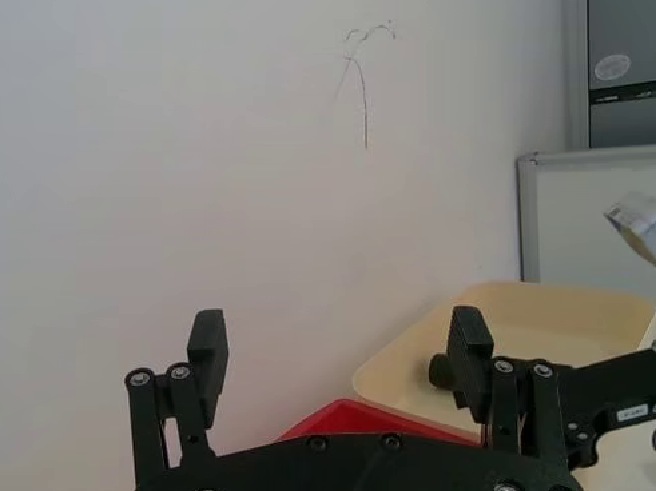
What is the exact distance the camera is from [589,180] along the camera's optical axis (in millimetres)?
911

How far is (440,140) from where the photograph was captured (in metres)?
0.772

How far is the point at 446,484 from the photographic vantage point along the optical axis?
106 mm

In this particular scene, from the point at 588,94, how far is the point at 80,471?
1.268 m

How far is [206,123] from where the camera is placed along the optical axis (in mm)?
470

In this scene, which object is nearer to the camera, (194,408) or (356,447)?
(356,447)

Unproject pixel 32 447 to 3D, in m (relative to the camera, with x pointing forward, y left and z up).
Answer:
(0.379, 0.216, -0.148)

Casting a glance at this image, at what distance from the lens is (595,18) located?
118.3cm

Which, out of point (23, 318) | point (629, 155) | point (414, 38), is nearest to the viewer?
point (23, 318)

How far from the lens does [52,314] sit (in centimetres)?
38.4

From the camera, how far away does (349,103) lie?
0.612 meters

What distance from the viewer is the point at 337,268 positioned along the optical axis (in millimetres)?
623

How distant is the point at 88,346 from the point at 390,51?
1.597ft

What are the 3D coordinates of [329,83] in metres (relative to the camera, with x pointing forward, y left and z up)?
(0.583, -0.002, 0.177)

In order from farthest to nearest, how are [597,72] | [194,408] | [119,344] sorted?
[597,72], [119,344], [194,408]

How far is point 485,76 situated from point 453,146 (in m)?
0.151

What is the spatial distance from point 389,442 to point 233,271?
40.5 cm

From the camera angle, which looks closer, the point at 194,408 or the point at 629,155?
the point at 194,408

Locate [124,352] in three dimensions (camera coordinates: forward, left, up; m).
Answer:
(0.430, 0.166, -0.088)

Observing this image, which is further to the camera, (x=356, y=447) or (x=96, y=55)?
(x=96, y=55)

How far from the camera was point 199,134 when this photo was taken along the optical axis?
18.31 inches

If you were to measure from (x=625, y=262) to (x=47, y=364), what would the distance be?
89.3cm

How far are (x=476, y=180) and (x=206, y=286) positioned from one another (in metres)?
0.542
